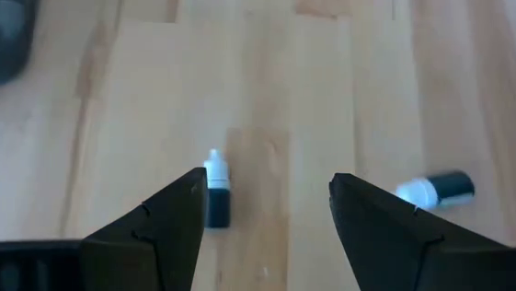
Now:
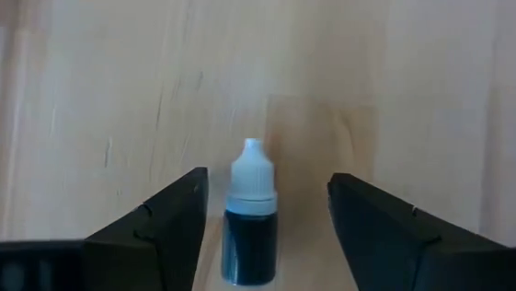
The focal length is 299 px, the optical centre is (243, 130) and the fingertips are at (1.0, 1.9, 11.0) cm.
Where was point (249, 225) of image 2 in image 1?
[217, 195]
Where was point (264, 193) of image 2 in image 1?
[221, 176]
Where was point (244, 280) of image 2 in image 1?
[210, 227]
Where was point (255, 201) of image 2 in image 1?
[216, 180]
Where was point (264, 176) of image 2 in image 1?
[222, 168]
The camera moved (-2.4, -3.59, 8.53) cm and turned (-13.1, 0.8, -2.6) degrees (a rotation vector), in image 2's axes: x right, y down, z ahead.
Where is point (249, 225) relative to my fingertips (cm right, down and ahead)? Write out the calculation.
Match in image 1: (217, 195)
Lens distortion: small
With the camera's turn undone = (217, 195) rotated by (13.1, -0.8, 2.6) degrees = (212, 124)
Shift in y = 124 - 225 = -101 px
Pixels from centre = 124 - 130 = -6 px
Depth = (focal length * move down - pixels from centre * move ahead) / shift = (299 * (-3.59) - (-6) * 8.53) / (-101) = (-1073.41 - (-51.18)) / (-101) = -1022.23 / (-101) = 10.1 cm
Right of the camera = (x - centre x) * depth / focal length = (249 - 243) * 10.1 / 299 = 0.2 cm
Down from the camera = (y - centre y) * depth / focal length = (225 - 130) * 10.1 / 299 = 3.2 cm
From the fingertips = (right, down, depth) - fingertips = (0.2, 3.2, 10.1) - (1.0, 1.9, 11.0) = (-0.8, 1.3, -0.9) cm
Would closing now pinch that exact spot? yes
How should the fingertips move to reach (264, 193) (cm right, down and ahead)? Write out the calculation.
Match in image 1: (221, 176)
Lens distortion: small
With the camera's turn undone = (221, 176) rotated by (13.1, -0.8, 2.6) degrees = (216, 106)
Shift in y = 106 - 193 = -87 px
Pixels from centre = 106 - 130 = -24 px
Depth = (focal length * move down - pixels from centre * move ahead) / shift = (299 * (-3.59) - (-24) * 8.53) / (-87) = (-1073.41 - (-204.72)) / (-87) = -868.69 / (-87) = 10.0 cm
Right of the camera = (x - centre x) * depth / focal length = (264 - 243) * 10.0 / 299 = 0.7 cm
Down from the camera = (y - centre y) * depth / focal length = (193 - 130) * 10.0 / 299 = 2.1 cm
From the fingertips = (right, down, depth) - fingertips = (0.7, 2.1, 10.0) - (1.0, 1.9, 11.0) = (-0.3, 0.2, -1.0) cm
Would closing now pinch that exact spot? yes
